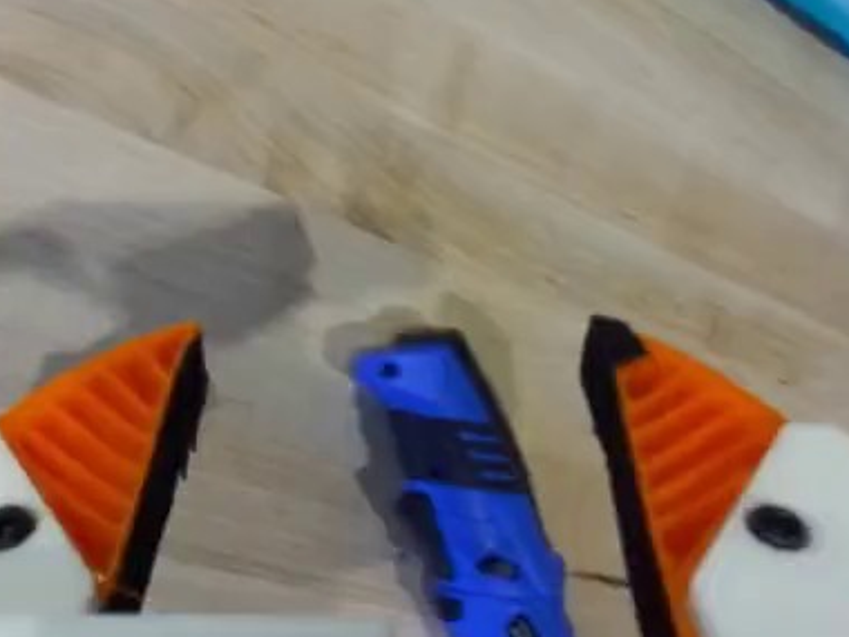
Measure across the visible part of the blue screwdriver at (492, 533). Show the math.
Actual size ≈ 4.6 cm
Edges: (421, 560), (538, 516)
Apparent size = √((538 − 421)² + (560 − 516)²) = 125 px
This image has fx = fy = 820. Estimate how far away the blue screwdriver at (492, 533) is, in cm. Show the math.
Distance from the camera = focal length × actual size / apparent size = 820 × 4.6 / 125 = 30.2 cm
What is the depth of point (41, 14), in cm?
26.9
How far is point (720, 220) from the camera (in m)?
0.382
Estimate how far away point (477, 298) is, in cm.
33.4
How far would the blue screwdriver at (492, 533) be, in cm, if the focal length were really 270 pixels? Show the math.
Distance from the camera = focal length × actual size / apparent size = 270 × 4.6 / 125 = 9.9 cm
